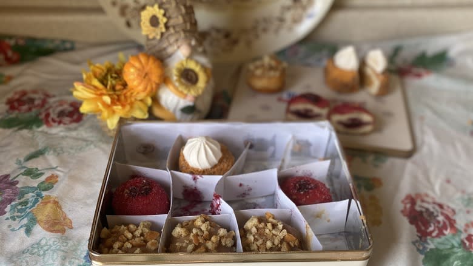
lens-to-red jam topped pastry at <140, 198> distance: 69.6 centimetres.
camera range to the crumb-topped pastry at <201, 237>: 66.1 centimetres.
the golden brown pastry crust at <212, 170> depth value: 74.2 centimetres.
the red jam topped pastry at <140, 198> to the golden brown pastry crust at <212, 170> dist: 9.3 centimetres.
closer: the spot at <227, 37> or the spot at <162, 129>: The spot at <162, 129>.
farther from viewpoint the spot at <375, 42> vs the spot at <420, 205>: The spot at <375, 42>.
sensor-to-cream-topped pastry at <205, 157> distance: 73.4 centimetres.
